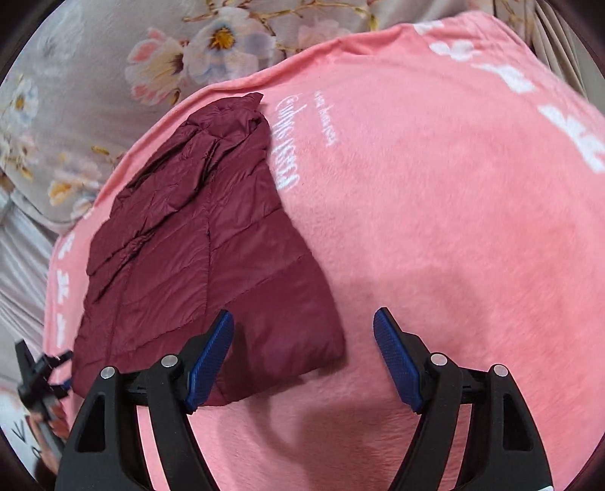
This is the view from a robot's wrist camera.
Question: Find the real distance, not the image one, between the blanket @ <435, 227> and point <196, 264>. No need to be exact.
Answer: 179 millimetres

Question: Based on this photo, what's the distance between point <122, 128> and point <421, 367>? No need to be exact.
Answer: 735 millimetres

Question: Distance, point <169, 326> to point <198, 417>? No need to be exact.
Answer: 72 millimetres

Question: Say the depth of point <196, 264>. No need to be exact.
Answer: 180 millimetres

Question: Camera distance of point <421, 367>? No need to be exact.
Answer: 67 millimetres

